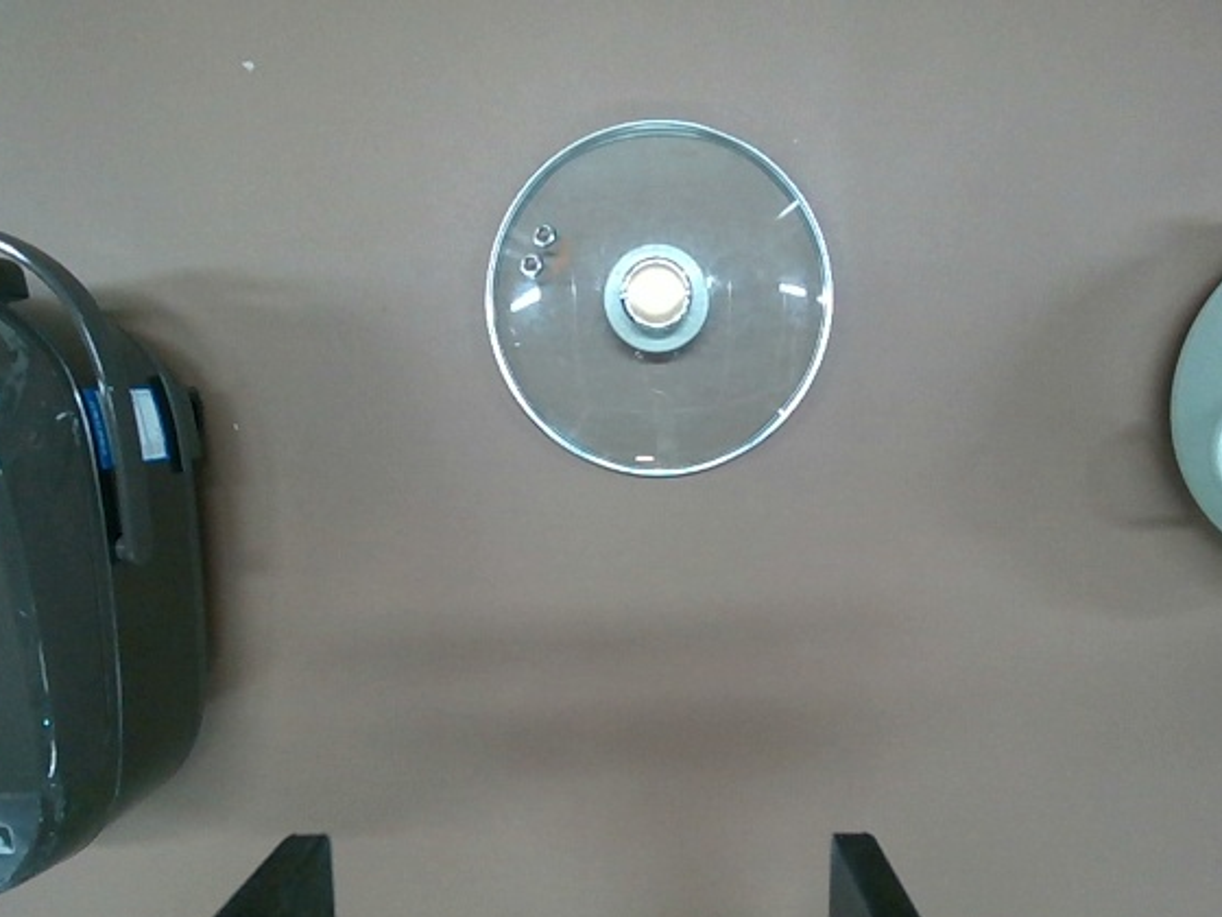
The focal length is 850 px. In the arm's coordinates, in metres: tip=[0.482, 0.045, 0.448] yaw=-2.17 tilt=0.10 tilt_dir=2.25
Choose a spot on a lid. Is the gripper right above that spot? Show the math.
Lid: at (662, 293)
Spot straight below the gripper: (641, 505)
Offset right in the image ≈ 0.016 m
Offset up in the image ≈ 0.144 m
Image right, in the arm's axes = (cos(yaw), sin(yaw)) = (cos(-2.17), sin(-2.17)) = (-0.564, -0.826)
Image up, in the arm's axes = (-sin(yaw), cos(yaw)) = (0.826, -0.564)
Move = offset right × image right + offset up × image up = 0.016 × (-0.564, -0.826) + 0.144 × (0.826, -0.564) = (0.110, -0.094) m
Target = tip + move = (0.482, 0.045) + (0.110, -0.094) = (0.592, -0.049) m
Distance to move = √(0.110² + (-0.094)²) = 0.145 m
Lined up (within 0.02 m)? 0.145 ≥ 0.02, so no
